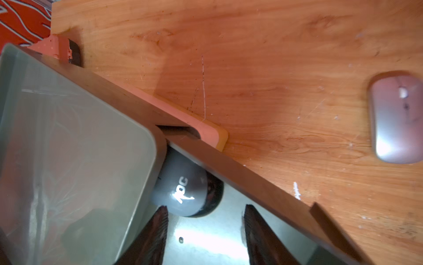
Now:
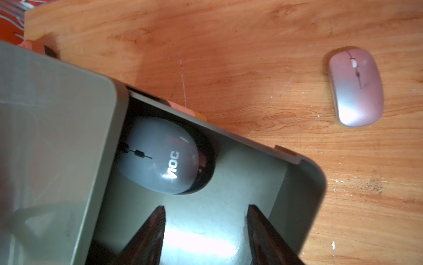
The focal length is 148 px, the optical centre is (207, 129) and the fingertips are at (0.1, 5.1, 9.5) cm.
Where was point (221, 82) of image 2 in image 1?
[244, 95]
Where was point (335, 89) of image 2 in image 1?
[375, 119]
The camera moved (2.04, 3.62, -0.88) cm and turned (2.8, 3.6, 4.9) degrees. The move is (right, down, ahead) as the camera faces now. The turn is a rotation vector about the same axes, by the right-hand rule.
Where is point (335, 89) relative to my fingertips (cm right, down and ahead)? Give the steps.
Match in image 1: (375, 119)
Lens distortion: small, but non-square pixels can throw off triangulation
Depth ≈ 23.0 cm
Right of the camera ≈ 19.9 cm
Down from the camera ≈ -5.8 cm
Offset = (right, down, depth) - fingertips = (19.9, -5.8, 23.0) - (0.1, 5.1, 9.5) = (19.8, -10.9, 13.5) cm
Is that point where the fingertips would close? no
